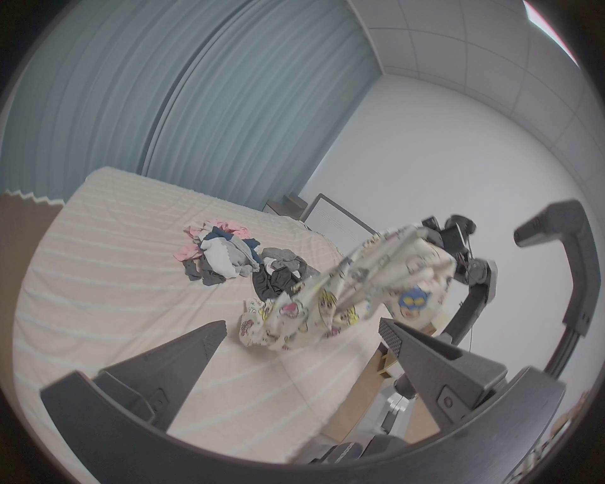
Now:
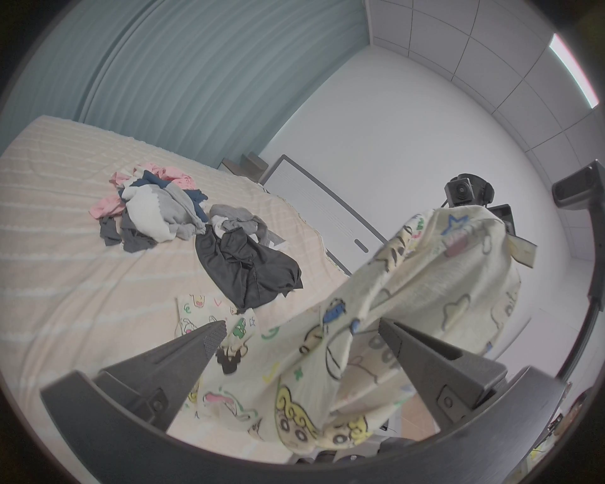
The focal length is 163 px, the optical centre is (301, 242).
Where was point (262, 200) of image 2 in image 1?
[303, 237]
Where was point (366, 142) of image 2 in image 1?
[394, 174]
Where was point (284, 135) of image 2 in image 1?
[319, 176]
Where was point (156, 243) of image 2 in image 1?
[225, 279]
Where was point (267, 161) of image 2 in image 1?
[306, 200]
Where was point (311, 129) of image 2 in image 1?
[343, 168]
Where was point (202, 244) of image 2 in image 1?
[257, 279]
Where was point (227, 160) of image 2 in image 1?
[271, 202]
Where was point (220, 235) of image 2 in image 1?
[270, 273]
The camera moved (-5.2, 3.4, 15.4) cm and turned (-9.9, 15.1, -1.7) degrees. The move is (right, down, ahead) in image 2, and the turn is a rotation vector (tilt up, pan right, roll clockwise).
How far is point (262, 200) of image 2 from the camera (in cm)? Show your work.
Match in image 1: (303, 237)
Lens distortion: small
Corrected for the turn = (303, 237) rotated by (9.9, -15.1, 1.7) degrees = (259, 207)
Disparity in y = 207 - 200 = 7 px, too small to triangulate
Depth by eye ≈ 121.8 cm
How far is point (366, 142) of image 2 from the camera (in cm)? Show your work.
Match in image 1: (394, 174)
Lens distortion: too large to triangulate
Depth by eye ≈ 136.6 cm
